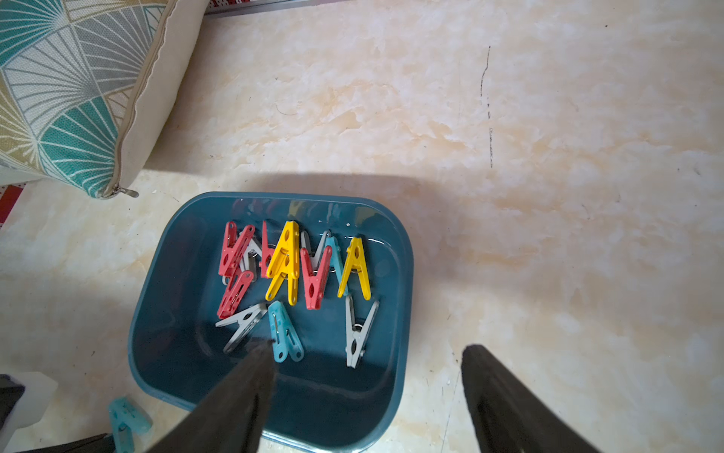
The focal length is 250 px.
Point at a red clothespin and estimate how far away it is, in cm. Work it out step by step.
Pixel: (240, 282)
Edges: (221, 318), (245, 270)
Size in pixels = sqrt((245 - 221)^2 + (318 - 270)^2) = 54 px
Real size ≈ 5.5 cm
Depth = focal length * real size / size in pixels = 250 * 5.5 / 54 = 25.5 cm
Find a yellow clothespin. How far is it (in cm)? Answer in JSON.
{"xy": [355, 261], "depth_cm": 24.1}
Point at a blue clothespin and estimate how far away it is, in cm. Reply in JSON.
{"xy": [129, 420], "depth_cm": 26.4}
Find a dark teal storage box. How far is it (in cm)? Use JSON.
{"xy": [335, 404], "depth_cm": 21.3}
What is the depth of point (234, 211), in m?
0.271
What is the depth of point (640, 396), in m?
0.179
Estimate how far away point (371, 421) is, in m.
0.171
